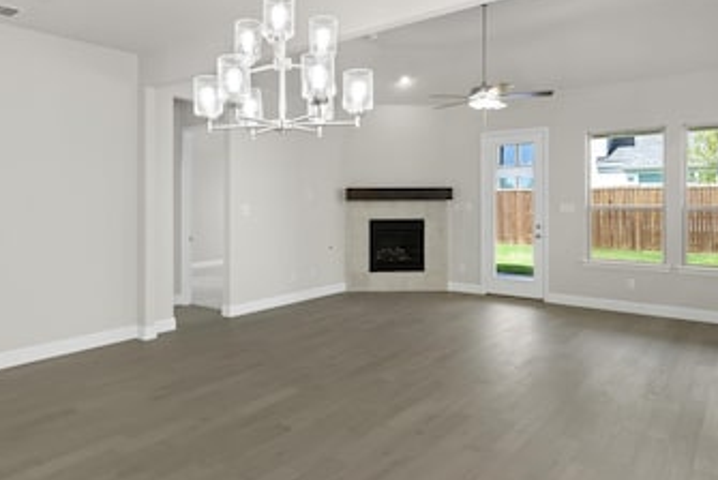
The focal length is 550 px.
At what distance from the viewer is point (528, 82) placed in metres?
7.78

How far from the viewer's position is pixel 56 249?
4.81m

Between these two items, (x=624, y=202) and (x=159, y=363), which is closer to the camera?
(x=159, y=363)

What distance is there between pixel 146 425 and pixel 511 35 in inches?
221

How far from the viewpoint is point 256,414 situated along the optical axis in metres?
3.76

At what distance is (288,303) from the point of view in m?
7.68

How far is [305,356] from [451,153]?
4886 mm

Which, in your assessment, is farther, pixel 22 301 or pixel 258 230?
pixel 258 230

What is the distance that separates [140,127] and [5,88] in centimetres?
140

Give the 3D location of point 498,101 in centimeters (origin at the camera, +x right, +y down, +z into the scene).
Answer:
(137, -144, 589)

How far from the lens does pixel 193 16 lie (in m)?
4.35

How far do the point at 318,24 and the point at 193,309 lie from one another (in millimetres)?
5398

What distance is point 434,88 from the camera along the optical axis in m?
8.23

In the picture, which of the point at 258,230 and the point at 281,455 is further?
the point at 258,230

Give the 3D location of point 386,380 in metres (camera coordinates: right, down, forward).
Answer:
(0.18, 1.11, 4.59)

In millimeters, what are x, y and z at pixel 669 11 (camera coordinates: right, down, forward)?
(2960, -2254, 5794)

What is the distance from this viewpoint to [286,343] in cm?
558

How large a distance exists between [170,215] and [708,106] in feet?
20.9

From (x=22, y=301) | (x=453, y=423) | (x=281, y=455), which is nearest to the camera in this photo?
(x=281, y=455)

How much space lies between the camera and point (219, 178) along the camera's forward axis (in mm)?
8205

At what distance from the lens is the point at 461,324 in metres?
6.69

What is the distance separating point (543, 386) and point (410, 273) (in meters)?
4.48

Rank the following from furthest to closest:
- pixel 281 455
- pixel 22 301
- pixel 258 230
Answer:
pixel 258 230
pixel 22 301
pixel 281 455
